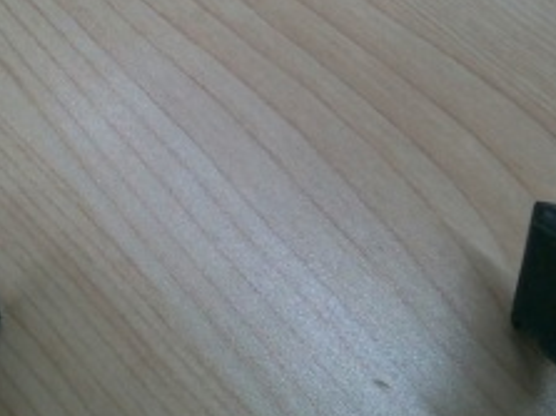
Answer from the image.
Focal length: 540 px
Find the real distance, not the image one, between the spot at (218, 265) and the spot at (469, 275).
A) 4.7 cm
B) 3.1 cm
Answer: A
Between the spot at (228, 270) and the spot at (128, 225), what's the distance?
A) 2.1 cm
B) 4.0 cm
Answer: A
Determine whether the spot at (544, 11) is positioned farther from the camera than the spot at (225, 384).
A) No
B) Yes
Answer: B
